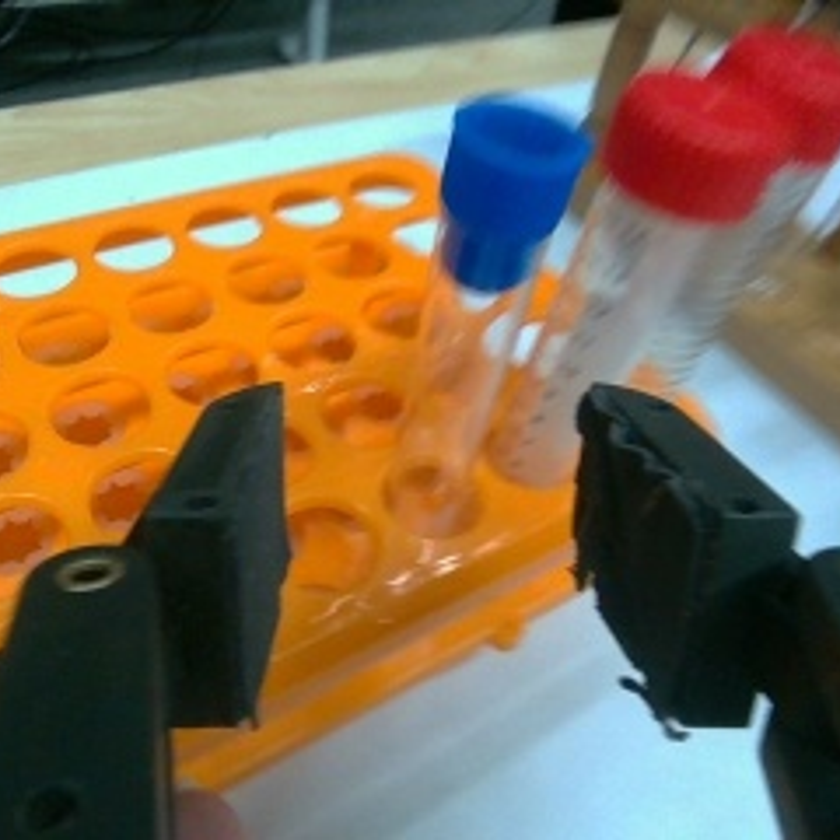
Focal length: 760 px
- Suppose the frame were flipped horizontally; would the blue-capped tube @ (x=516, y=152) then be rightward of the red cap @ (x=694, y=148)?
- Yes
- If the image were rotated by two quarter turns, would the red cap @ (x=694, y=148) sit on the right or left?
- Left
